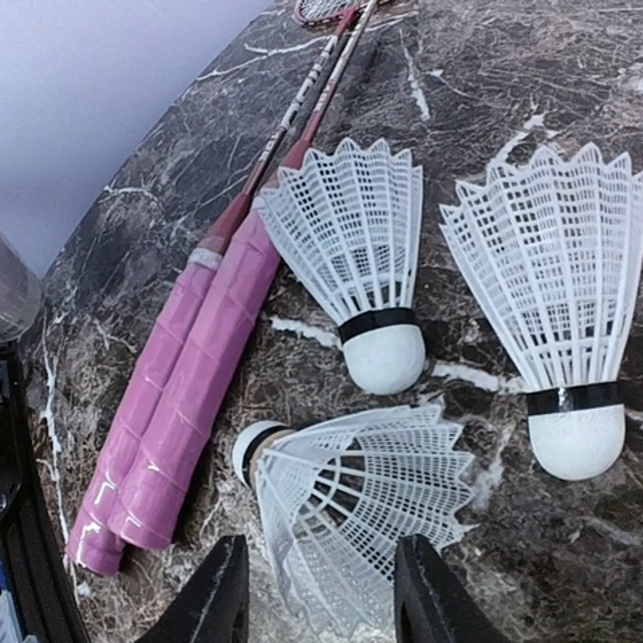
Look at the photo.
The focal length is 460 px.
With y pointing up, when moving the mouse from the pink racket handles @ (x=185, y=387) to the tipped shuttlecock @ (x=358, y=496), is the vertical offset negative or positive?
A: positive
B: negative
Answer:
B: negative
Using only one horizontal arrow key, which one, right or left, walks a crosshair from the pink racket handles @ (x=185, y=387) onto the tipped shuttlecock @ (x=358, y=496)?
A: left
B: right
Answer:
B: right
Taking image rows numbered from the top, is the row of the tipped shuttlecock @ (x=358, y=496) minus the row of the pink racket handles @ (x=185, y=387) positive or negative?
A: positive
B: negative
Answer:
A: positive
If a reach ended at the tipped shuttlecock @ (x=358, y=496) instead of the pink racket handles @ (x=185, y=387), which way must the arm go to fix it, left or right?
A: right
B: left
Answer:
B: left
